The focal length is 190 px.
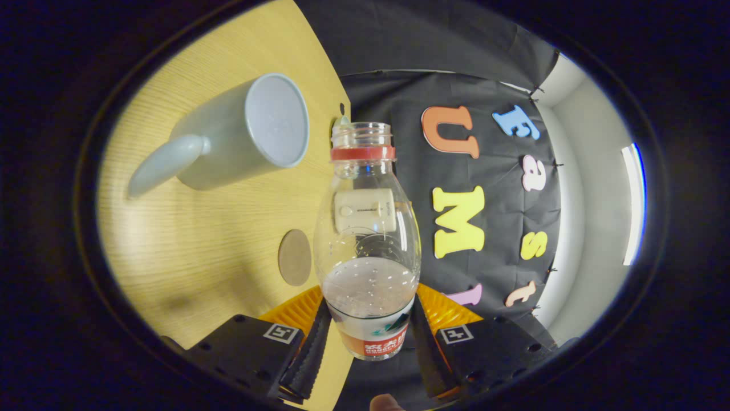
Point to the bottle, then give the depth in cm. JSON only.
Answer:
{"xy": [368, 240], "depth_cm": 9.0}

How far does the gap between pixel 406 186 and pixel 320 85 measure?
60.1 centimetres

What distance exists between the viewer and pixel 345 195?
0.297 feet

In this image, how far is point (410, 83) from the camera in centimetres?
79.5

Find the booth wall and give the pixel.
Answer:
(410, 51)

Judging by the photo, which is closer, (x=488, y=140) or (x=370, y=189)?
(x=370, y=189)

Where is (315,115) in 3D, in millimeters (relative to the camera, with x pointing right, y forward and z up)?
(-164, 465, 331)

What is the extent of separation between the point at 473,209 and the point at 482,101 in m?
0.814

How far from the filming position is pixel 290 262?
0.312 metres

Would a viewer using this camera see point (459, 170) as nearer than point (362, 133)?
No

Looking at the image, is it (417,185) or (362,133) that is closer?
(362,133)

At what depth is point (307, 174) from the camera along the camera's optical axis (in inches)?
16.46

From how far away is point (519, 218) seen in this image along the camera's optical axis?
0.828 m

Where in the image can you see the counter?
(188,251)

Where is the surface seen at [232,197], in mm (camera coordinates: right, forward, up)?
(-186, 202, 24)

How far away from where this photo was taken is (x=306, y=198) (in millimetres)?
404

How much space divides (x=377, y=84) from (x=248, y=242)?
106.8cm

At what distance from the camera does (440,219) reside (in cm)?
82.1

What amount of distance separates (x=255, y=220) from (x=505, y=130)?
1.314 m

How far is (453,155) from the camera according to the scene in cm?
82.2
